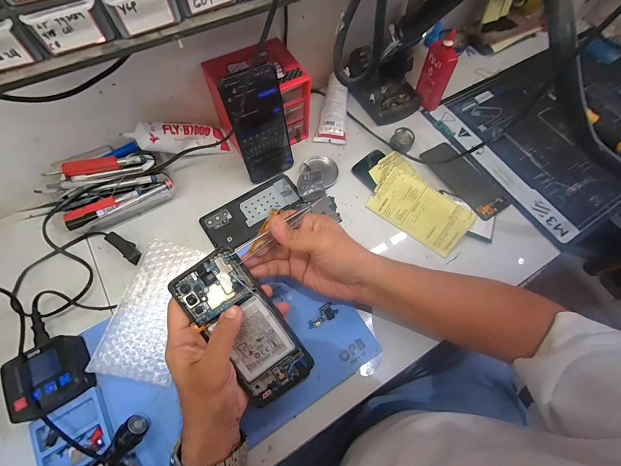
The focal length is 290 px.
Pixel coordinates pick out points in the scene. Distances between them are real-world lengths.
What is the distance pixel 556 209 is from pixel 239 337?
0.524 meters

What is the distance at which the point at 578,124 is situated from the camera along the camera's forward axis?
273 millimetres

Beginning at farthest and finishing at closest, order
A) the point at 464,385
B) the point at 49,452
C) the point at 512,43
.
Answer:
the point at 512,43
the point at 464,385
the point at 49,452

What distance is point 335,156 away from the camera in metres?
0.504

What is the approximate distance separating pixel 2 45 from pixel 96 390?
340 millimetres

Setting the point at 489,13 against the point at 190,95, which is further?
the point at 489,13

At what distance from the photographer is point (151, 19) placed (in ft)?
0.801

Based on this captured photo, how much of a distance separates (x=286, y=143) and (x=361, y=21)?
290 mm

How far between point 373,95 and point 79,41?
448mm

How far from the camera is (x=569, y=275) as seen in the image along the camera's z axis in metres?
1.201

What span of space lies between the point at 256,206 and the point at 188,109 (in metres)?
0.189

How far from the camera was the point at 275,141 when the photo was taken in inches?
17.22

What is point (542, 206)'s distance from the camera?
1.535ft

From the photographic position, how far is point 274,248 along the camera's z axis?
13.28 inches

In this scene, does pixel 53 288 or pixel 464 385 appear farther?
pixel 464 385

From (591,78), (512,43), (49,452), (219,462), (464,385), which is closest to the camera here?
(219,462)

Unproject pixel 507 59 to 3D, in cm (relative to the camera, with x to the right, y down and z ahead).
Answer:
(42.2, -37.2, 61.8)

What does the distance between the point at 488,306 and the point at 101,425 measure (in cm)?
45.3

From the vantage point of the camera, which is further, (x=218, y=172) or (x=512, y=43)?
(x=512, y=43)

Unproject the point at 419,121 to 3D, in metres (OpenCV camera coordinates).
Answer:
(0.208, -0.213, 0.549)

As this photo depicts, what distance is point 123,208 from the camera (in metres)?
0.408

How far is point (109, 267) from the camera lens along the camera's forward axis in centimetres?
40.9

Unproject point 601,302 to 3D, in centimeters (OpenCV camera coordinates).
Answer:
(121.1, 28.8, 117.9)
